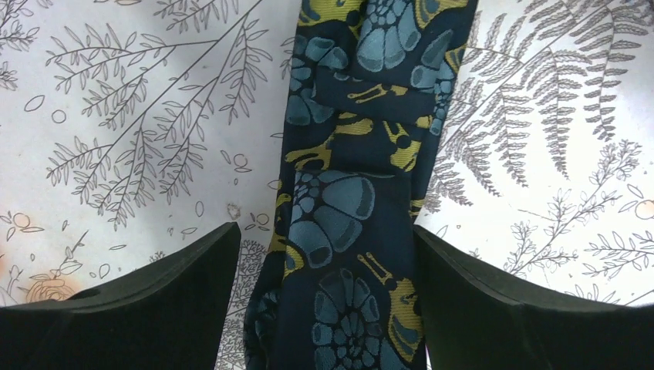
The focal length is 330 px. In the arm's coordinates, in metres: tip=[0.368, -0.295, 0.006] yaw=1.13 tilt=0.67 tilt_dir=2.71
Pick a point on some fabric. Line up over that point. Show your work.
Fabric: pixel (332, 314)
Spot straight below the gripper: (323, 230)
Offset right in the picture: about 0.003 m
Offset up in the picture: about -0.014 m
Picture right, in the arm's axes = (cos(yaw), sin(yaw)) = (cos(1.13), sin(1.13)) = (0.427, 0.904)
Picture up, in the arm's axes = (-sin(yaw), cos(yaw)) = (-0.904, 0.427)
Move = offset right * picture right + offset up * picture up = 0.003 * (0.427, 0.904) + (-0.014) * (-0.904, 0.427) = (0.014, -0.003) m
Target = tip + move = (0.368, -0.295) + (0.014, -0.003) = (0.382, -0.298) m
Length of the move = sqrt(0.014^2 + (-0.003)^2) = 0.014 m
Already lined up (within 0.02 m)? 0.014 < 0.02, so yes
